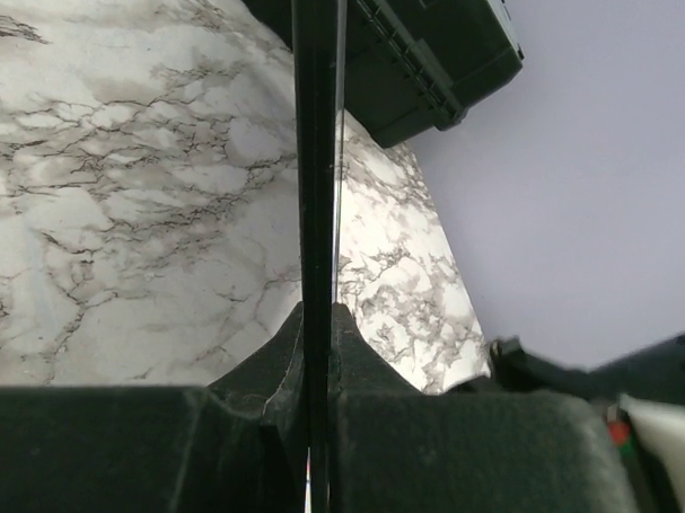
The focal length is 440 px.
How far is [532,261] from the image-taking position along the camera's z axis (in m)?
0.677

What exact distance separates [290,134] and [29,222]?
0.277 metres

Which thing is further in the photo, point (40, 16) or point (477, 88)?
point (477, 88)

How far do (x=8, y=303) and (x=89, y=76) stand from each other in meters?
0.166

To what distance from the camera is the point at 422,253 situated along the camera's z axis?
0.618m

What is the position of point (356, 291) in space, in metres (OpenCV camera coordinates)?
(0.014, 0.036, 0.455)

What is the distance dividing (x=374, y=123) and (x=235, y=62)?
0.750 ft

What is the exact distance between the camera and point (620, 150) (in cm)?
60.5

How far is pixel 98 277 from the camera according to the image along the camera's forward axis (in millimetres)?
251

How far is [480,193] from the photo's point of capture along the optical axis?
2.332 feet

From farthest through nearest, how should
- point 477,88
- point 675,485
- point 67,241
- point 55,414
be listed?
1. point 477,88
2. point 67,241
3. point 675,485
4. point 55,414

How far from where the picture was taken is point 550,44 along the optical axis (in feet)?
2.102

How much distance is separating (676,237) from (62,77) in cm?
69.3

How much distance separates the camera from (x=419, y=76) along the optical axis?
0.519 meters

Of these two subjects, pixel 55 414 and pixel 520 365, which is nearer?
pixel 55 414

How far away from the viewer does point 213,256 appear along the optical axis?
1.059ft

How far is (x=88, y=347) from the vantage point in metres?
0.233

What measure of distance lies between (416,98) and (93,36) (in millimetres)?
362

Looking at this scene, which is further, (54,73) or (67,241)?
(54,73)

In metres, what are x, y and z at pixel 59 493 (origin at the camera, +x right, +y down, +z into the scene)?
(-0.020, 0.017, 0.031)

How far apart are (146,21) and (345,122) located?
10.77 inches

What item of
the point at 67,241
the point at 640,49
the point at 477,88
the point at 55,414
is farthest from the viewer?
the point at 640,49

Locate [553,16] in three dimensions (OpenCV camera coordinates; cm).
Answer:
(30.6, -34.8, 63.5)
